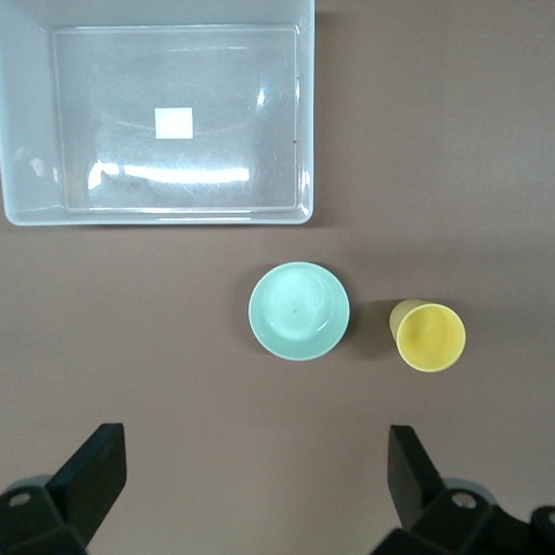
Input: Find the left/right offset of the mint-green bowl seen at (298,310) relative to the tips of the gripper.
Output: right 0.028 meters
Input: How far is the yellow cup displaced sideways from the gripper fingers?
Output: right 0.185 meters
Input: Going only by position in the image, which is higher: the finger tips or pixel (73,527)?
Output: the finger tips
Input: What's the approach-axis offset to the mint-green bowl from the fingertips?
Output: 0.409 meters
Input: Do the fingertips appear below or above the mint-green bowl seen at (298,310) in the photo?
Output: below
